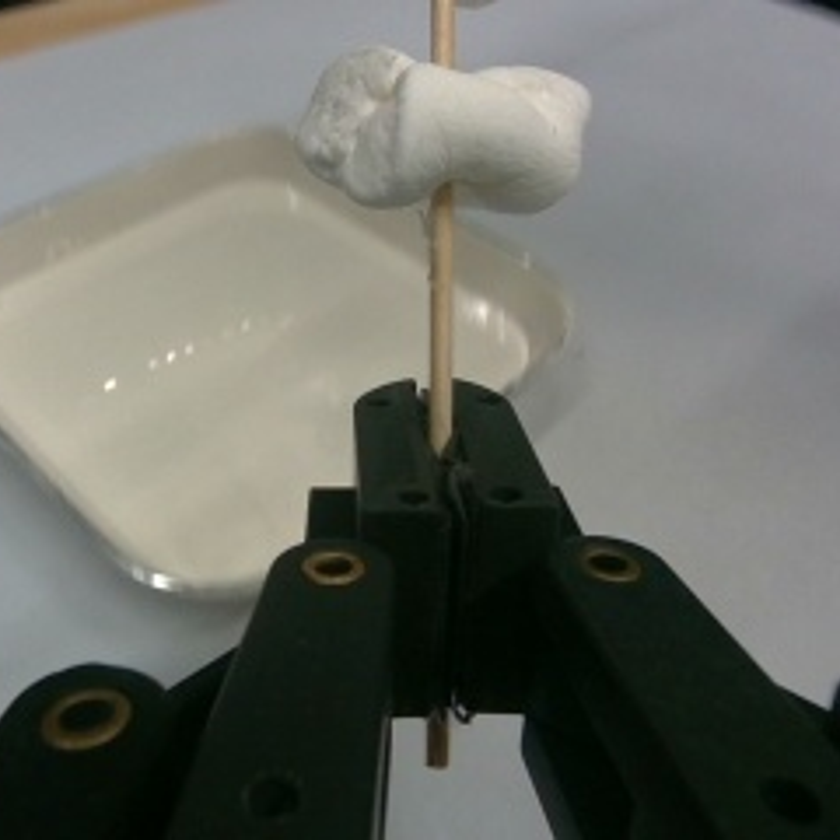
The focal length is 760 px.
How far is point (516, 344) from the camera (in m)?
0.23
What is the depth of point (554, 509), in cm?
7.7
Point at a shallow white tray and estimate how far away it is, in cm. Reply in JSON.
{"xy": [26, 288], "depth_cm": 23.8}
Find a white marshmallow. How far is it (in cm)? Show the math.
Position in the image: (442, 131)
Edge pixels: (433, 192), (450, 67)
Span in the image = sqrt((450 - 433)^2 + (192 - 67)^2) = 126 px
Physical span: about 1.6 cm
Depth = focal length * physical span / span in the image = 760 * 1.6 / 126 = 9.7 cm
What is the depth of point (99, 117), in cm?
31.3
